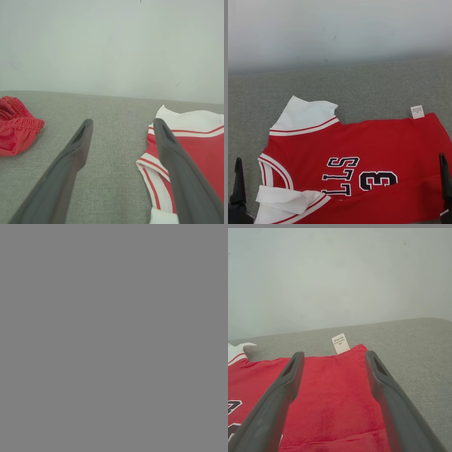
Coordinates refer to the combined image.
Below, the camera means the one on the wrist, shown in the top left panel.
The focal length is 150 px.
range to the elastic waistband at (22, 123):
22 cm
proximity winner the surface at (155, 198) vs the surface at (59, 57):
the surface at (155, 198)
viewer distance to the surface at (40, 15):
47 cm
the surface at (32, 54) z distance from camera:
52 cm
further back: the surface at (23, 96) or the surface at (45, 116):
the surface at (23, 96)
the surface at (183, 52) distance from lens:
51 cm
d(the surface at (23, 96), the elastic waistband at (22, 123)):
20 cm
